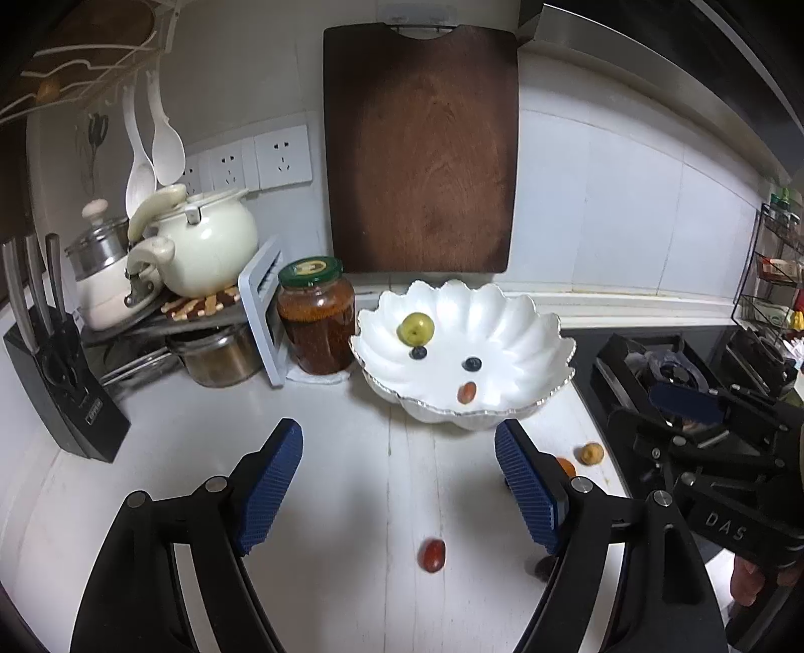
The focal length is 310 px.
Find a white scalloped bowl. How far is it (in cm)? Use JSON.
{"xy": [520, 345], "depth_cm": 43.2}
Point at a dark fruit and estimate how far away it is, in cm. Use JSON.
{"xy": [433, 554], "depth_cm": 21.0}
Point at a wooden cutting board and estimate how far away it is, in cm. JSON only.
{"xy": [422, 118], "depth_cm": 33.0}
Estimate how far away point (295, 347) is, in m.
0.395
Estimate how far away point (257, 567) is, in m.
0.204
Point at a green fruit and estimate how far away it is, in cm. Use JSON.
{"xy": [417, 329], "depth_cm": 43.2}
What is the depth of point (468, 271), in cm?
45.7
